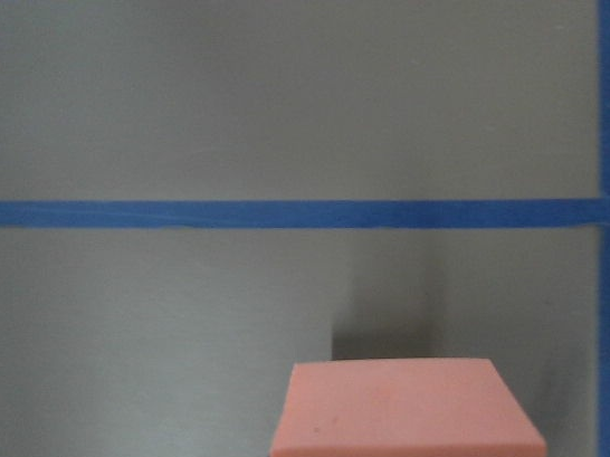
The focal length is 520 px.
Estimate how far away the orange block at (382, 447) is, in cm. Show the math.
True span ≈ 6.3 cm
Edge pixels: (272, 447), (544, 447)
Span in the image = 544 − 272 = 272 px
Distance = focal length × true span / span in the image = 520 × 6.3 / 272 = 12.0 cm
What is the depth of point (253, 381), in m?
0.191
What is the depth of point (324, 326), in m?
0.189
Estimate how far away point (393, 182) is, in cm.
18.5
